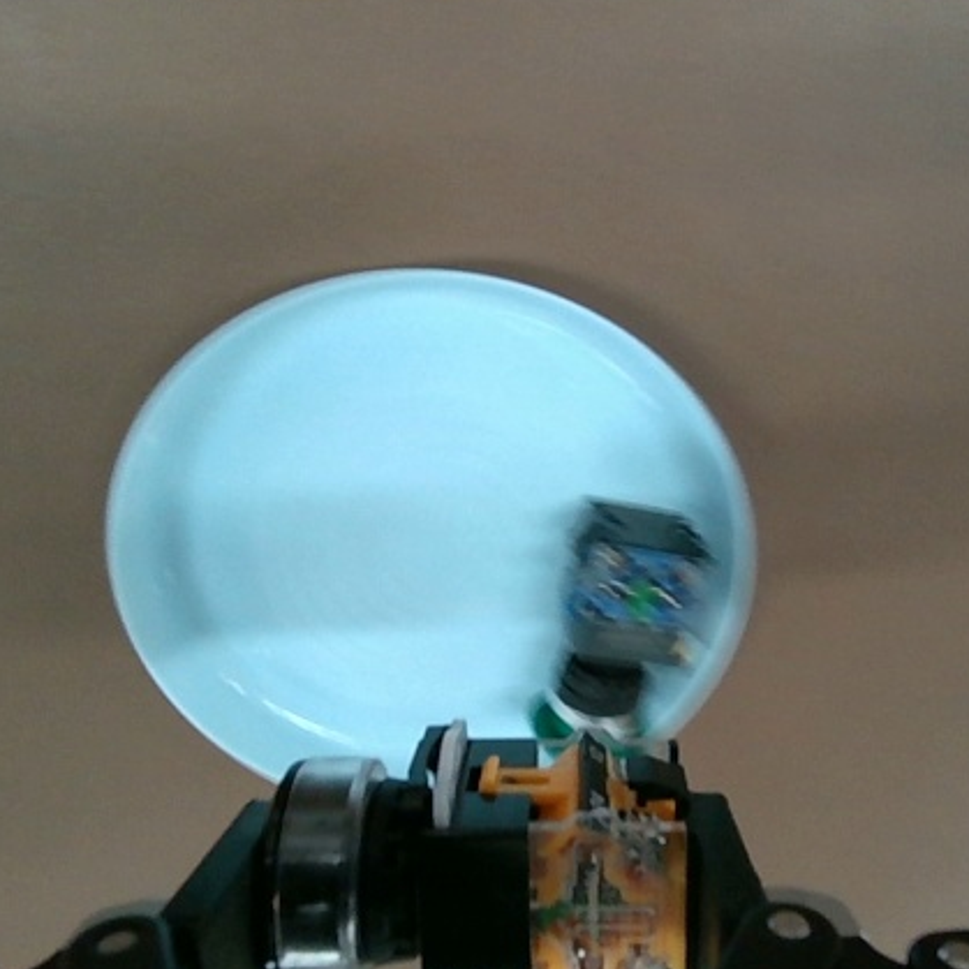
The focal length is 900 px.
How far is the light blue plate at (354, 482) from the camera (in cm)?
25.5
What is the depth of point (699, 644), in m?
0.281
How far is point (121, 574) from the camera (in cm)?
25.7
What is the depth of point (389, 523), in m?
0.270
